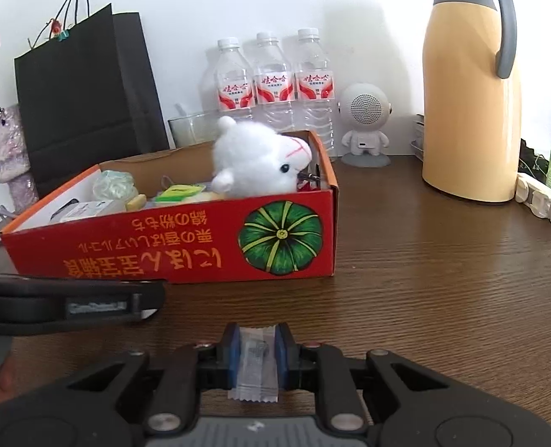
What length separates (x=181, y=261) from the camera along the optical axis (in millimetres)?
231

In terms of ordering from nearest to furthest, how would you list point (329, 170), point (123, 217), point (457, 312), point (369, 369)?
point (369, 369) < point (457, 312) < point (123, 217) < point (329, 170)

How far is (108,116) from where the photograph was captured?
1.361ft

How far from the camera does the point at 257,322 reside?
199mm

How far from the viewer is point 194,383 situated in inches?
2.66

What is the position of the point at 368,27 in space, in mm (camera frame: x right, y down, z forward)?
(162, -341, 442)

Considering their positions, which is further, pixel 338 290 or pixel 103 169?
pixel 103 169

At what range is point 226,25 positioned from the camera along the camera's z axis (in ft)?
1.482

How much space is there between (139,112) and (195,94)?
0.115 metres

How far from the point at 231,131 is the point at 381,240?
0.166 m

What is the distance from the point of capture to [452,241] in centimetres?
26.1

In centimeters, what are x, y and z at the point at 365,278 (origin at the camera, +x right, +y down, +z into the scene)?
(7.0, 4.1, 22.9)

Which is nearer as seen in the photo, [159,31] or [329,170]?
[329,170]

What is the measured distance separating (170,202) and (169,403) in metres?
0.307

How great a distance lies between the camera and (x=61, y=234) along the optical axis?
0.222 meters

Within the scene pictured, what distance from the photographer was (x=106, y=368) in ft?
0.230

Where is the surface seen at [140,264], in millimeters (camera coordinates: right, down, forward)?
(-109, 32, 234)

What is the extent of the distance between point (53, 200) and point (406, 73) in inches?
22.98

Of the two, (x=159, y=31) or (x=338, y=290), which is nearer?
(x=338, y=290)

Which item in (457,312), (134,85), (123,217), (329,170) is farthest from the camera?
(134,85)

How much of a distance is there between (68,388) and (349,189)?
37.7 centimetres

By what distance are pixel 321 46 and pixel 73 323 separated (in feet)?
1.704

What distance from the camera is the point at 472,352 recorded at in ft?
0.493
